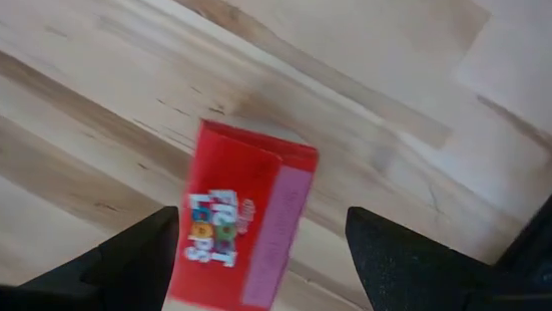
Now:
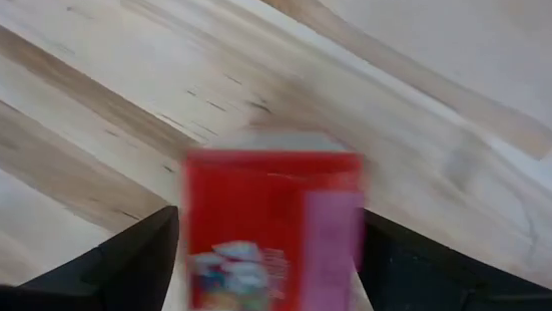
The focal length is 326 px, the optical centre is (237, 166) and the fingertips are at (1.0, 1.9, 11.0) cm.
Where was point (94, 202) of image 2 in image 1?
[75, 196]
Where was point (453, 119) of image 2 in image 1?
[374, 120]
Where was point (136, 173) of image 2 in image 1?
[114, 170]
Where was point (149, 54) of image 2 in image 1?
[123, 68]
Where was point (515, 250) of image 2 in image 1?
[424, 219]
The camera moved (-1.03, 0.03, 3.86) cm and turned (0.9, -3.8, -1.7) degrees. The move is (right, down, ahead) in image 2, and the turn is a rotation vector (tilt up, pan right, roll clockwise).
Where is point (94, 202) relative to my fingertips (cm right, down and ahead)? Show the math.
Same point in image 1: (75, 196)
Lens distortion: small
Corrected for the turn = (75, 196) rotated by (-0.9, 3.8, 1.7) degrees = (100, 196)
Disparity in x = 100 - 94 = 6 px, too small to triangulate
Depth by eye ≈ 22.2 cm
Right of the camera = (x - centre x) × depth / focal length = (94 - 237) × 22.2 / 326 = -9.7 cm
Down from the camera = (y - centre y) × depth / focal length = (202 - 166) × 22.2 / 326 = 2.5 cm
From the fingertips = (right, down, depth) - fingertips = (-9.7, 2.5, 22.2) - (1.0, 1.9, 11.0) = (-10.7, 0.6, 11.2) cm
Is that point where the fingertips would close? no
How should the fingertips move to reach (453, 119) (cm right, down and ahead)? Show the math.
Same point in image 1: (374, 120)
Lens distortion: small
Corrected for the turn = (374, 120) rotated by (-0.9, 3.8, 1.7) degrees = (401, 128)
Disparity in x = 401 - 453 = -52 px
Pixels from centre = 401 - 237 = 164 px
Depth = (focal length × move right - pixels from centre × move ahead) / disparity = (326 × (-1.03) - 164 × 3.86) / (-52) = (-335.78 - 633.04) / (-52) = -968.82 / (-52) = 18.6 cm
Right of the camera ≈ 12.5 cm
Down from the camera ≈ -2.7 cm
From the fingertips = (right, down, depth) - fingertips = (12.5, -2.7, 18.6) - (1.0, 1.9, 11.0) = (11.5, -4.6, 7.6) cm
Is that point where the fingertips would close? no
